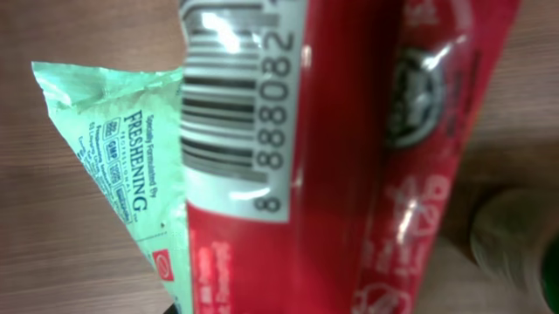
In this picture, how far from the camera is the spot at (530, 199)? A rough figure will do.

6 inches

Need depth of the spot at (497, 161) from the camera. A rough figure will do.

8 inches

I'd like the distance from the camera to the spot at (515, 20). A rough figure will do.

8 inches

